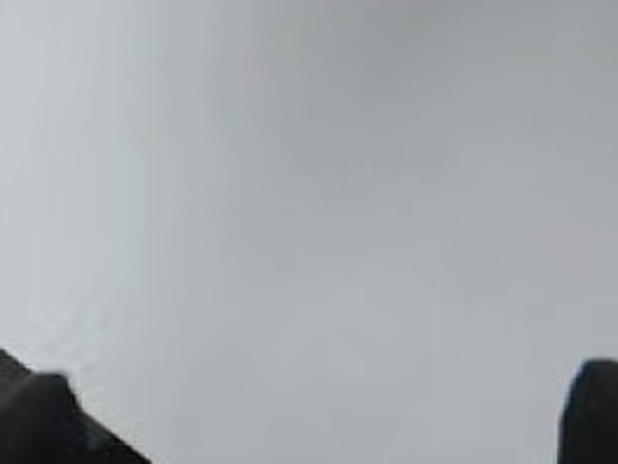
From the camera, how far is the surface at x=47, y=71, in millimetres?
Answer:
338 millimetres.
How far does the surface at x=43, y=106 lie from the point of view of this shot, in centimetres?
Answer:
33.7 centimetres.
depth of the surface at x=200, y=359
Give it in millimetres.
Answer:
309 millimetres.
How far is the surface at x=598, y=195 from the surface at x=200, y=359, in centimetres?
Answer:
11.3 centimetres.
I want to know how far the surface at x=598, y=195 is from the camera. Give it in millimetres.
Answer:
272 millimetres.
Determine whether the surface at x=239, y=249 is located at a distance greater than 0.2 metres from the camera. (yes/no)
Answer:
Yes.
